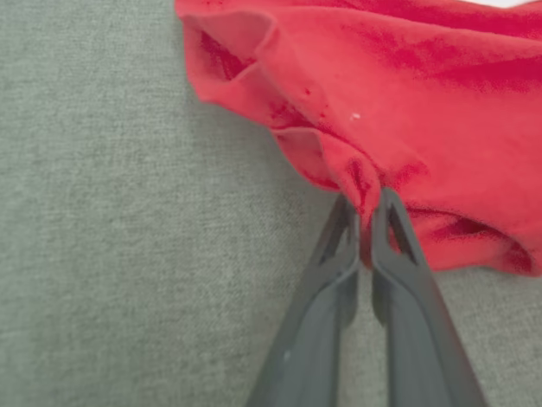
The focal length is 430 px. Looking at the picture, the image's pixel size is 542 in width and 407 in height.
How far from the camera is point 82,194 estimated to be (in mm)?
130

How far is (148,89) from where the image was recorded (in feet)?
0.496

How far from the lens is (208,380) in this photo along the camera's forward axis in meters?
0.107

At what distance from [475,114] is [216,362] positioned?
0.110m

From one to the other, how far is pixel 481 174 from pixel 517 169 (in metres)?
0.014

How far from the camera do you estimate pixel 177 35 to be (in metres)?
0.169

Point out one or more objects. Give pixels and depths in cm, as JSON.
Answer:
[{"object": "garment", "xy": [499, 110], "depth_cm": 13.5}]

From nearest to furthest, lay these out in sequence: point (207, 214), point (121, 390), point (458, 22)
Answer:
point (121, 390)
point (207, 214)
point (458, 22)

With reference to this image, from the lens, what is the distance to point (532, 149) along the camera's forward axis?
12.5 centimetres

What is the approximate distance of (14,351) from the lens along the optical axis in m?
0.110

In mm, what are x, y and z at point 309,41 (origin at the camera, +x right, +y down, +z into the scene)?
(13, -58, 146)

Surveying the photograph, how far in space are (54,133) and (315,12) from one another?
3.73 inches

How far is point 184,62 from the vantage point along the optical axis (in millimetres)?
160

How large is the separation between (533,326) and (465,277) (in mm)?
24

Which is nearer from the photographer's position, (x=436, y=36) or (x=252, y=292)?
(x=252, y=292)

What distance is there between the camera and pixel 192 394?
0.348 feet

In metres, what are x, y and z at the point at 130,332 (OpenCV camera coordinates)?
(-0.033, 0.030, 0.112)

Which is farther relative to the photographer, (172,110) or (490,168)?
(172,110)
